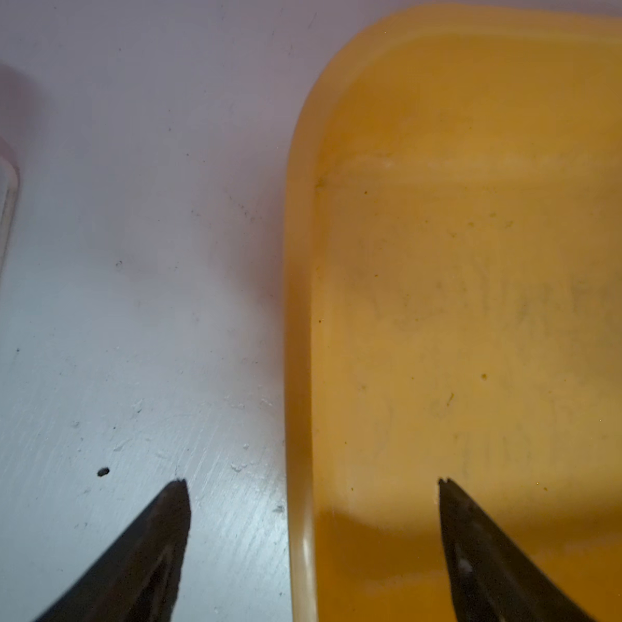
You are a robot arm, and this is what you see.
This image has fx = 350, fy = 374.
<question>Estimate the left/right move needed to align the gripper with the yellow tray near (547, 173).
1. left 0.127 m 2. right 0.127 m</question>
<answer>2</answer>
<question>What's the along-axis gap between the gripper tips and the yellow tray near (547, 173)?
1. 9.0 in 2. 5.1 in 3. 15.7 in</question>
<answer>2</answer>
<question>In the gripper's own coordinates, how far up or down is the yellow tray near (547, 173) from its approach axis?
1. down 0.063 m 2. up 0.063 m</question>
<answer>2</answer>
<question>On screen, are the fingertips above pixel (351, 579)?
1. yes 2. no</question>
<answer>1</answer>
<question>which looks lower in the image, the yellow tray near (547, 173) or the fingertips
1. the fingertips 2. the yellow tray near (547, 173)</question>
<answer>1</answer>
